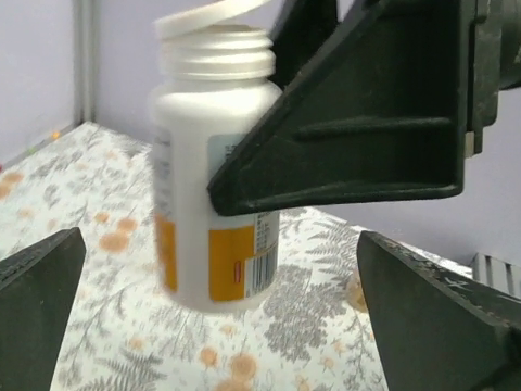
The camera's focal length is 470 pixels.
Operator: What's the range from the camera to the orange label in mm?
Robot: It's about 162 millimetres away.
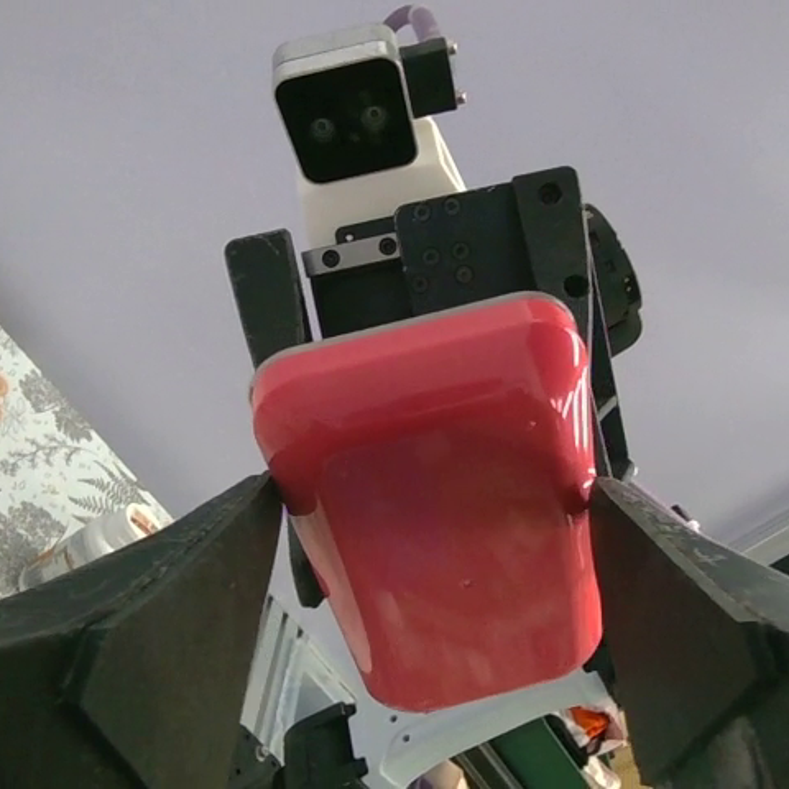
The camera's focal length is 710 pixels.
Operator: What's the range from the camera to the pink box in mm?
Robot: It's about 145 millimetres away.
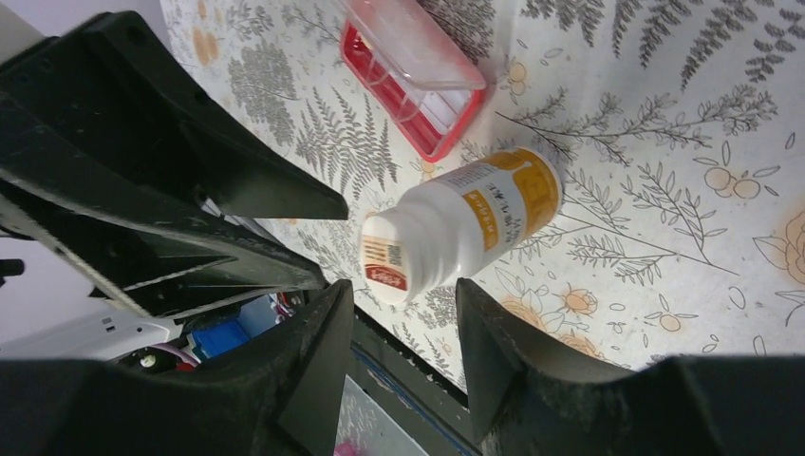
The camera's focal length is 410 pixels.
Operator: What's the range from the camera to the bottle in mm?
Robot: It's about 174 millimetres away.
